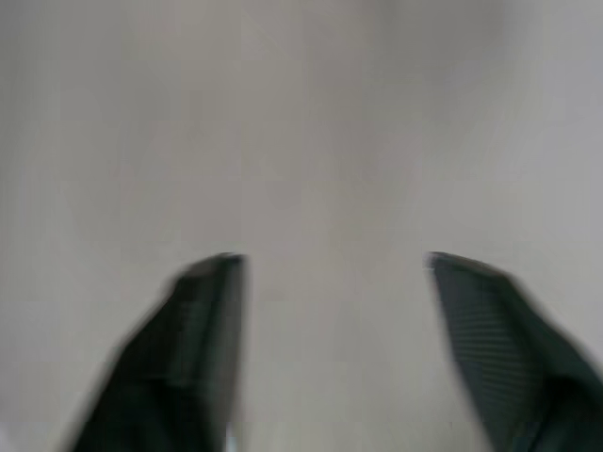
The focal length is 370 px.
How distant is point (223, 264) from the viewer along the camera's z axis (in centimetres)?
8.2

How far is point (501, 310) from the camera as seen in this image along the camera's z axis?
70 millimetres

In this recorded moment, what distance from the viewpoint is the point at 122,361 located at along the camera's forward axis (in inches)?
2.46

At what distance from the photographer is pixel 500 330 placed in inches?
2.71

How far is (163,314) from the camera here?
2.54 inches

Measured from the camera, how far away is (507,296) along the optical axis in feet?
0.23

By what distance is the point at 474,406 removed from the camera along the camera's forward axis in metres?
0.08

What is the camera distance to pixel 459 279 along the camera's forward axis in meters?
0.09
